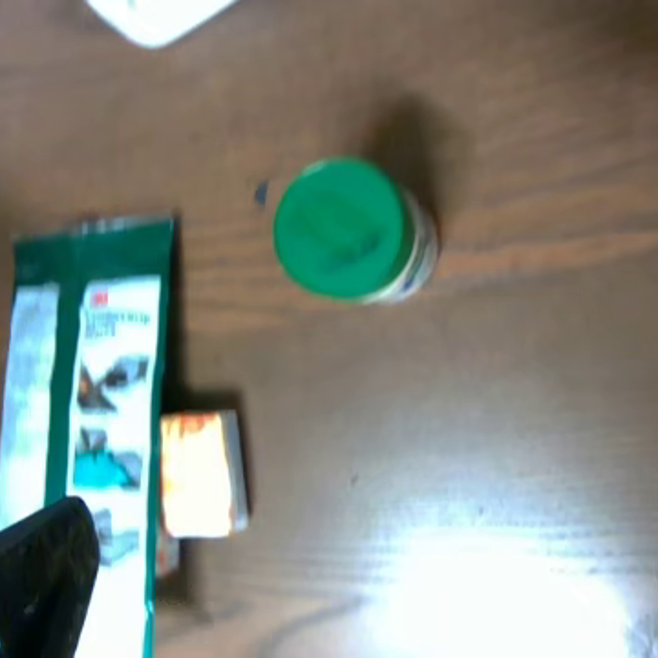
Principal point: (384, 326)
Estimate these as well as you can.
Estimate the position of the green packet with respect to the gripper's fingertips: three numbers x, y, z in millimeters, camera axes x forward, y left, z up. (293, 195, 19)
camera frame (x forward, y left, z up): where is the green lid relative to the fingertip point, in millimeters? (181, 19, 79)
